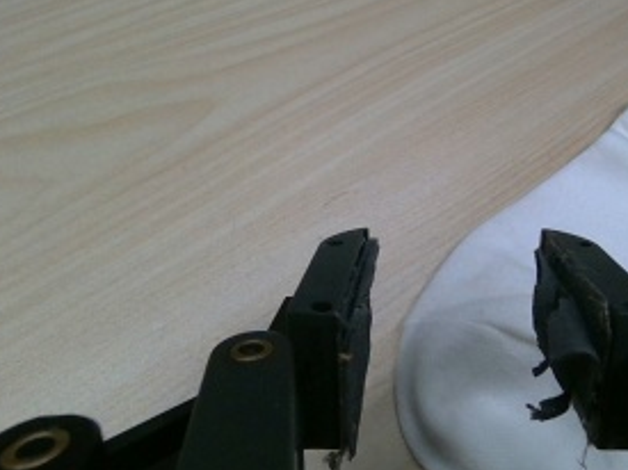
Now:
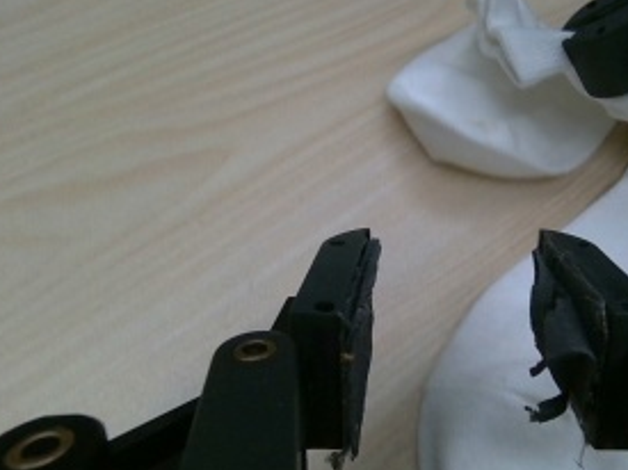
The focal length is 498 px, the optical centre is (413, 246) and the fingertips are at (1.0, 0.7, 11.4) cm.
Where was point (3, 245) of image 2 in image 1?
out of view
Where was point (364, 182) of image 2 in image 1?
[349, 134]
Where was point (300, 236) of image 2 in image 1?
[283, 182]
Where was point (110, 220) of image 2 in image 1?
[93, 163]
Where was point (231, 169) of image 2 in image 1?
[217, 119]
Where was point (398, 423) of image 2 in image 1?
[377, 359]
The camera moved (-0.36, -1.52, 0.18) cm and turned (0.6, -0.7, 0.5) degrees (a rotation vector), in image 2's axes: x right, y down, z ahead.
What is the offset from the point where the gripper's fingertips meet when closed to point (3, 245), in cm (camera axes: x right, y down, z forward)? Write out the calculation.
Match in image 1: out of view, so can't triangulate
Depth ~ 14.3 cm
Right of the camera = (x - centre x) * depth / focal length = (3 - 413) * 14.3 / 498 = -11.8 cm
Down from the camera = (y - centre y) * depth / focal length = (245 - 246) * 14.3 / 498 = 0.0 cm
From the fingertips = (right, down, depth) - fingertips = (-11.8, 0.0, 14.3) - (1.0, 0.7, 11.4) = (-12.8, -0.7, 2.9) cm
Would the fingertips close on that exact spot? no
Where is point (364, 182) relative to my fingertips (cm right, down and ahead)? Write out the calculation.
Match in image 1: (349, 134)
Lens distortion: small
Corrected for the turn = (349, 134) rotated by (-0.6, 0.7, -0.5) degrees = (354, 140)
Disparity in y = 140 - 182 = -42 px
Pixels from centre = 140 - 246 = -106 px
Depth = (focal length * move down - pixels from centre * move ahead) / disparity = (498 * (-1.52) - (-106) * 0.18) / (-42) = (-756.96 - (-19.08)) / (-42) = -737.88 / (-42) = 17.6 cm
Right of the camera = (x - centre x) * depth / focal length = (364 - 413) * 17.6 / 498 = -1.7 cm
Down from the camera = (y - centre y) * depth / focal length = (182 - 246) * 17.6 / 498 = -2.3 cm
From the fingertips = (right, down, depth) - fingertips = (-1.7, -2.3, 17.6) - (1.0, 0.7, 11.4) = (-2.7, -3.0, 6.2) cm
Would the fingertips close on that exact spot? no
